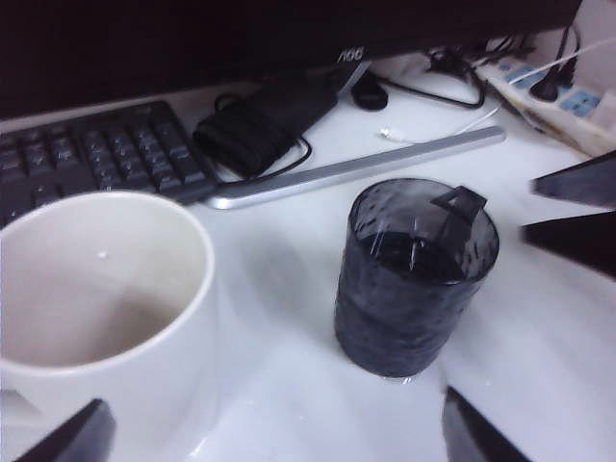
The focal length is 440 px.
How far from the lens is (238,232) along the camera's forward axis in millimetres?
343

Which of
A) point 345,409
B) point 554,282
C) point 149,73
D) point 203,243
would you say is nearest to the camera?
point 203,243

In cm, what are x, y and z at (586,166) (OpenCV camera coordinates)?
(17.1, -4.2, 27.8)

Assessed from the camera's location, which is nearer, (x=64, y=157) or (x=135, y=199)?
(x=135, y=199)

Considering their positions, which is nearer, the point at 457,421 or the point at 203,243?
the point at 457,421

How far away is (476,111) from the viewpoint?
50.3 cm

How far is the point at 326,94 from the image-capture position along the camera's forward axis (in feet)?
1.478

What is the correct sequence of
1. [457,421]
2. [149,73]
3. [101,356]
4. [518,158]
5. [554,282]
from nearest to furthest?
[457,421] → [101,356] → [149,73] → [554,282] → [518,158]

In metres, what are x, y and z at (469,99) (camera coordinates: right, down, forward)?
(0.182, -0.158, 0.523)

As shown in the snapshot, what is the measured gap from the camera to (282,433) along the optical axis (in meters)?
0.241

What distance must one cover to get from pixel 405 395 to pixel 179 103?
14.13 inches

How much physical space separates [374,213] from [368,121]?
10.13 inches

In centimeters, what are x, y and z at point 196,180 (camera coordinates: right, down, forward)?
(-9.3, -4.0, 34.1)

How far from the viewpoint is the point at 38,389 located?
0.138 m

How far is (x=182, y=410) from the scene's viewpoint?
188 mm

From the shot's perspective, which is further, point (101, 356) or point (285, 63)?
point (285, 63)

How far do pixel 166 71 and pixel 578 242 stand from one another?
0.929 feet

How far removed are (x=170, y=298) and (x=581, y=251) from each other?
0.217 meters

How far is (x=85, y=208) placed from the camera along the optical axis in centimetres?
18.4

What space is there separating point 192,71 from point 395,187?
18.1cm

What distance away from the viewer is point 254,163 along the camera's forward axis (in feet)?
1.214

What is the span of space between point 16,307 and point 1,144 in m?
0.248

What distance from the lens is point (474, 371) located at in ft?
0.909
